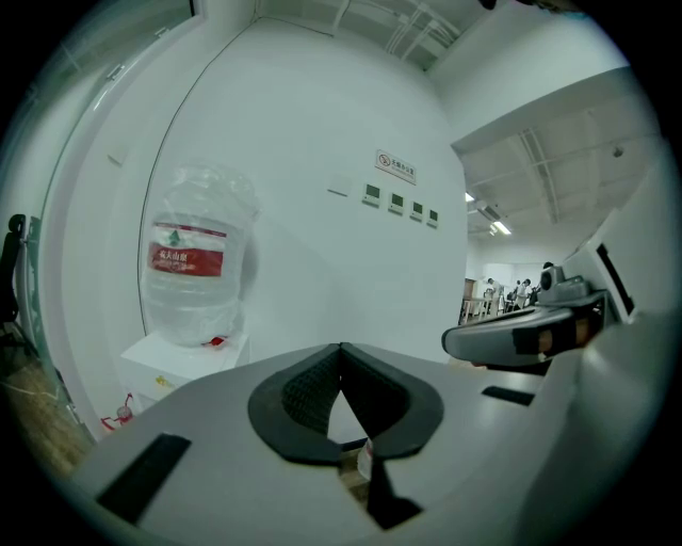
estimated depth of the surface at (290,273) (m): 0.546
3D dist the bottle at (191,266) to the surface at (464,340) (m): 0.423
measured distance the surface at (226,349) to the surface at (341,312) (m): 0.407
